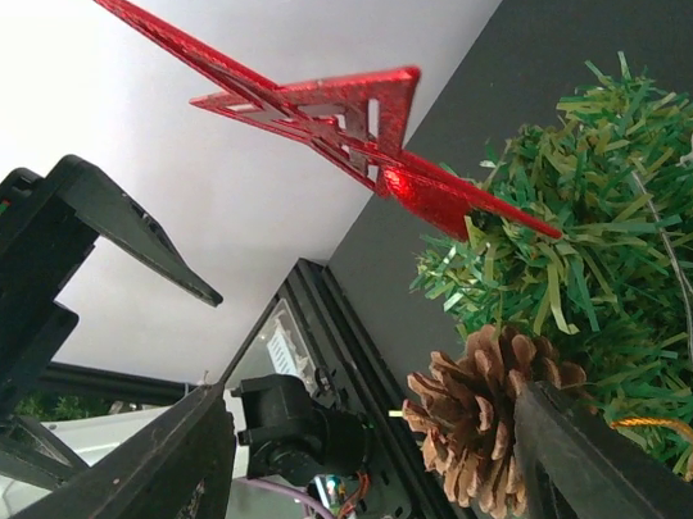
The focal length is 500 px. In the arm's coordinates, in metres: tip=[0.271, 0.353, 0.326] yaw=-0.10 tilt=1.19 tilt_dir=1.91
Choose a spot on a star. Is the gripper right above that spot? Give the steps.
Star: at (340, 130)
Spot straight below the gripper: (461, 425)
Offset right in the picture ≈ 0.018 m (as if seen from straight overhead; perspective puts the point's pixel left of the landing spot)
Offset up in the picture ≈ 0.042 m
Picture right, in the arm's axes = (cos(yaw), sin(yaw)) = (cos(-0.10), sin(-0.10)) = (0.995, -0.100)
Picture up, in the arm's axes = (-sin(yaw), cos(yaw)) = (0.100, 0.995)
Move = offset right * picture right + offset up * picture up = 0.018 * (0.995, -0.100) + 0.042 * (0.100, 0.995) = (0.022, 0.040) m
New position = tip + move = (0.271, 0.353) + (0.022, 0.040) = (0.293, 0.393) m
Distance to move = sqrt(0.022^2 + 0.040^2) = 0.046 m
Lined up (within 0.02 m)? 0.046 >= 0.02, so no
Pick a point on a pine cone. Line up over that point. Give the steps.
Pine cone: at (481, 418)
Spot straight below the gripper: (461, 425)
Offset right in the picture ≈ 0.006 m
Offset up in the picture ≈ 0.001 m
Picture right, in the arm's axes = (cos(yaw), sin(yaw)) = (cos(-0.10), sin(-0.10)) = (0.995, -0.100)
Picture up, in the arm's axes = (-sin(yaw), cos(yaw)) = (0.100, 0.995)
Move = offset right * picture right + offset up * picture up = 0.006 * (0.995, -0.100) + 0.001 * (0.100, 0.995) = (0.006, 0.000) m
New position = tip + move = (0.271, 0.353) + (0.006, 0.000) = (0.277, 0.353) m
Distance to move = sqrt(0.006^2 + 0.000^2) = 0.006 m
Already lined up (within 0.02 m)? 0.006 < 0.02, so yes
